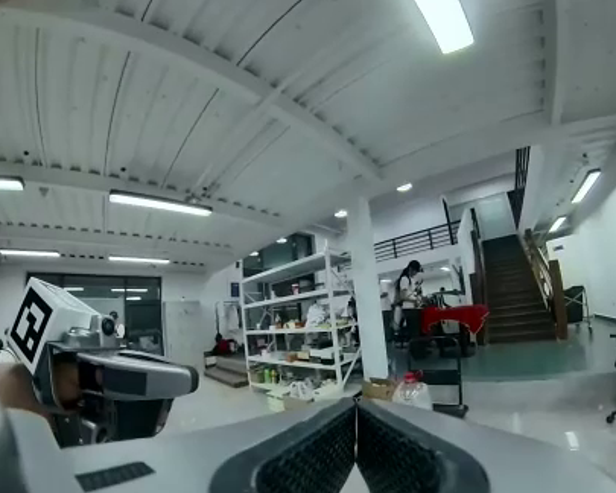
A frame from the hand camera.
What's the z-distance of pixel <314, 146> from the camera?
95.0 in
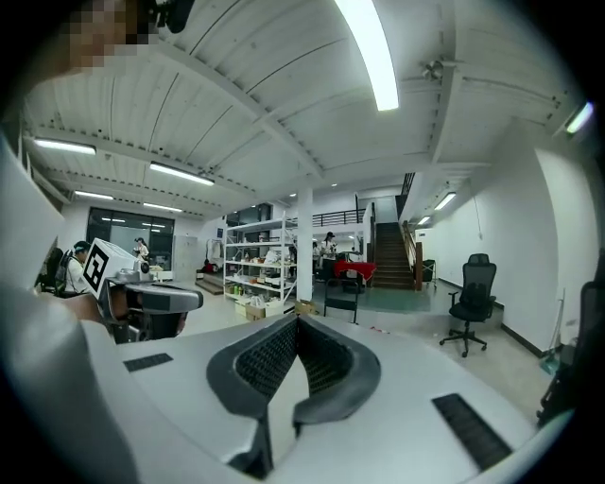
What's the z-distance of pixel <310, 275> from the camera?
110.1 in
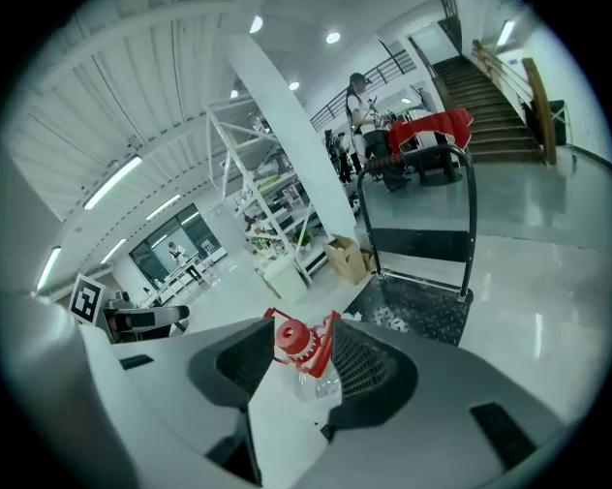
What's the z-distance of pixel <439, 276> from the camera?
31.2 in
